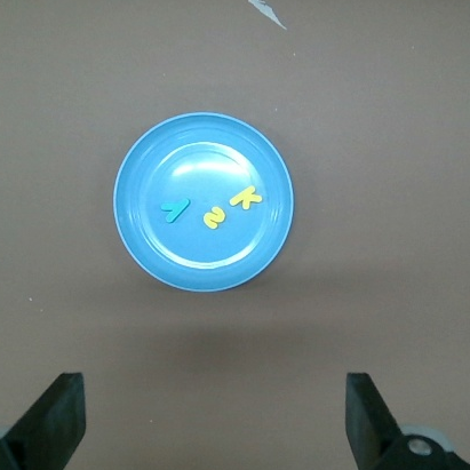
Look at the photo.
the blue plate at (204,200) est. width - 20 cm
